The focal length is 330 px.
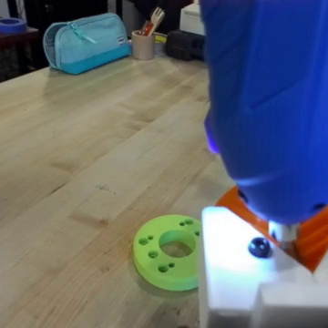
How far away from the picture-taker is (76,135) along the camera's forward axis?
0.540m

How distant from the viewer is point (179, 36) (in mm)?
882

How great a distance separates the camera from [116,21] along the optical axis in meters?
0.848

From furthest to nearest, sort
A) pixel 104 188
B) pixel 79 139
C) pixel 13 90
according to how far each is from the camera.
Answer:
pixel 13 90 → pixel 79 139 → pixel 104 188

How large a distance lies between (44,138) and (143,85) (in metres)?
0.279

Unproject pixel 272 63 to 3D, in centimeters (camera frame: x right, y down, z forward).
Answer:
(2.7, -2.5, 8.1)

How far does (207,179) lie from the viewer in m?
0.463

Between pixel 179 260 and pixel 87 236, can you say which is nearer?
pixel 179 260

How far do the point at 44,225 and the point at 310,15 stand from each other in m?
0.362

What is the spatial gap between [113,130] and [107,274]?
28.5cm

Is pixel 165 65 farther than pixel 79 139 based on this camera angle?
Yes

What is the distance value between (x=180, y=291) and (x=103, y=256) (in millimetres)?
89

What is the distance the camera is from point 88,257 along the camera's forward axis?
346 millimetres

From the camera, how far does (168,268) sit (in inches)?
12.43

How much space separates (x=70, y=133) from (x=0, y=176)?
0.133 meters

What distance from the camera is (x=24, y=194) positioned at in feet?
1.378

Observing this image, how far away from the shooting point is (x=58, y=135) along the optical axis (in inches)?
21.14

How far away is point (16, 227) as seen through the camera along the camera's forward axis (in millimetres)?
375

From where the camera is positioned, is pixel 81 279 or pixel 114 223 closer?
pixel 81 279

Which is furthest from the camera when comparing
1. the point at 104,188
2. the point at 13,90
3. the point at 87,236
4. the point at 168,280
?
the point at 13,90

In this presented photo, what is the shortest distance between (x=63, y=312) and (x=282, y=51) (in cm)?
29.3

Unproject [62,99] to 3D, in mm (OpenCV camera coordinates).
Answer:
(-191, -121, 643)

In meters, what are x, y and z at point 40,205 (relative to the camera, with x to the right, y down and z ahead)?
(-0.146, 0.049, 0.405)
